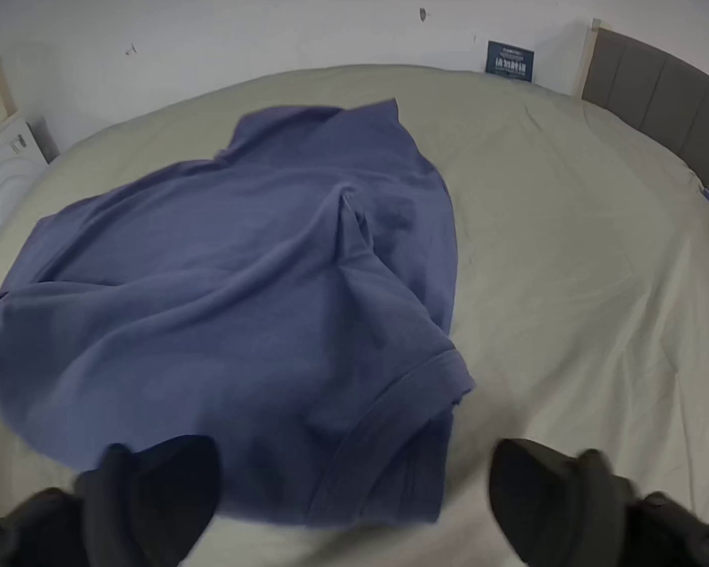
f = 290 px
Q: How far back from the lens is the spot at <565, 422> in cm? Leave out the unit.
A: 11.9
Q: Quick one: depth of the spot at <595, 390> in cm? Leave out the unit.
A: 12.7
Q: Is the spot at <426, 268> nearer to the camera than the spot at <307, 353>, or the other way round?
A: spot at <307, 353>
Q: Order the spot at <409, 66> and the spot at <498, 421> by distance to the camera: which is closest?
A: spot at <498, 421>
